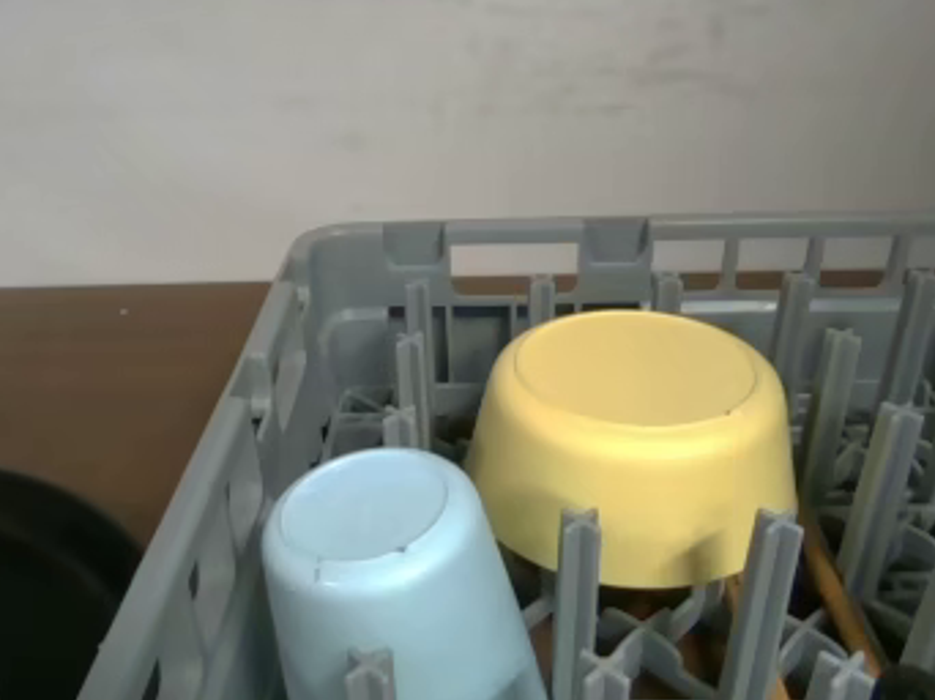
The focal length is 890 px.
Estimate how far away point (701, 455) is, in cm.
26.9
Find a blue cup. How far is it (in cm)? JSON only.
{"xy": [403, 630], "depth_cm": 21.2}
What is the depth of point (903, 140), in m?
0.573
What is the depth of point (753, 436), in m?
0.275
